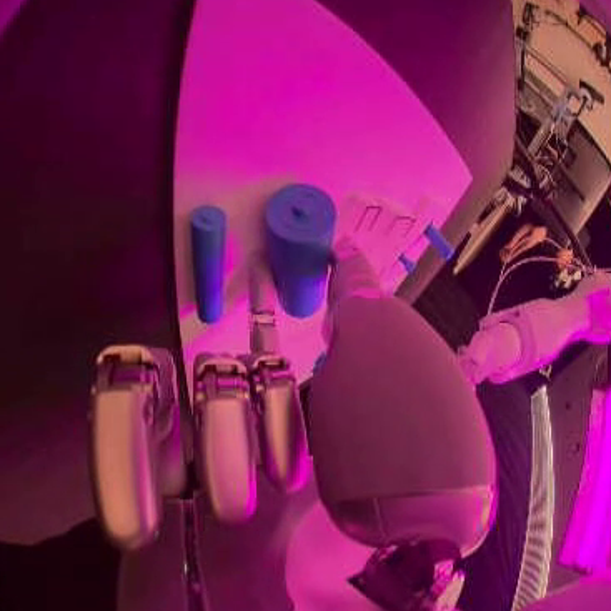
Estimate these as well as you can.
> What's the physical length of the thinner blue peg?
Roughly 4.7 centimeters.
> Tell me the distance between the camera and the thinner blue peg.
Roughly 8.4 centimeters.
